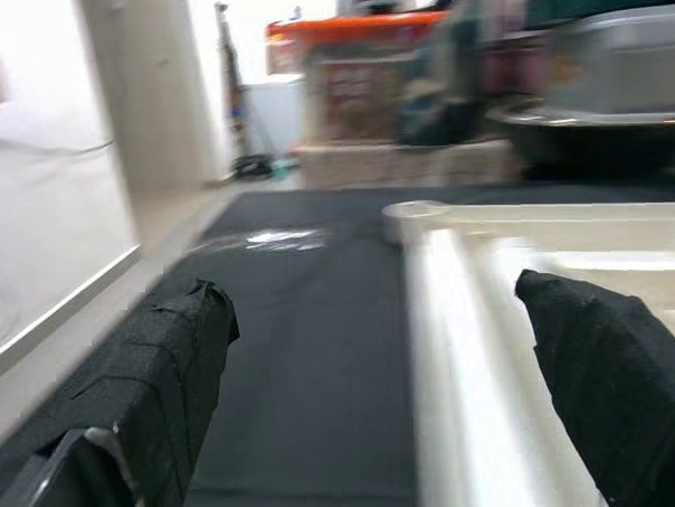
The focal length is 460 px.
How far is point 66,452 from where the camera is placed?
53mm

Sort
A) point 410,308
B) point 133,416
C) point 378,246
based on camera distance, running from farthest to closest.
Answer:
point 378,246
point 410,308
point 133,416

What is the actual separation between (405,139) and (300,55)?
287 millimetres

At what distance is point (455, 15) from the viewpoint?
0.904 metres

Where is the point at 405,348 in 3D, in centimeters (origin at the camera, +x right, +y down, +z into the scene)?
(4.8, 6.8, 32.4)

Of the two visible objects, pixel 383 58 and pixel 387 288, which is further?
pixel 383 58

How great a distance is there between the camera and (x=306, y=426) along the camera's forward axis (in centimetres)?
26.1

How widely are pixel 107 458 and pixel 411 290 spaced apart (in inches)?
13.48

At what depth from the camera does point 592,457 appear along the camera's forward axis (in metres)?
0.076

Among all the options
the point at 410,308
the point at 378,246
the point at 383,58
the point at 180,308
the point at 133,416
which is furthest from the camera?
the point at 383,58

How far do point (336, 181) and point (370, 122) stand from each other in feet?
0.479

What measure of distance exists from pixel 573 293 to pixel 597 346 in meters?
0.011

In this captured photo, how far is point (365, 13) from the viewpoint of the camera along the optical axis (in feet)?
3.289

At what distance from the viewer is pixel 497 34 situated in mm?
924

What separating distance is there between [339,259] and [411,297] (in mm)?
112

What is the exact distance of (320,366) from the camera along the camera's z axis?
12.21 inches

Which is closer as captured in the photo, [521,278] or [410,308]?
[521,278]

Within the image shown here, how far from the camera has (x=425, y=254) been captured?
0.424 metres

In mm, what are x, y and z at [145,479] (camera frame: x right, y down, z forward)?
(-27, 31, 63)

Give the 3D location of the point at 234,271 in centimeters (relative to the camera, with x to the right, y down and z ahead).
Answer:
(-10.3, 1.8, 45.3)

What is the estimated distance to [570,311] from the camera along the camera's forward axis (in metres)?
0.082

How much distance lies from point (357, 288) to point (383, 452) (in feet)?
0.611

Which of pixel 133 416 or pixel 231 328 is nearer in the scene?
pixel 133 416
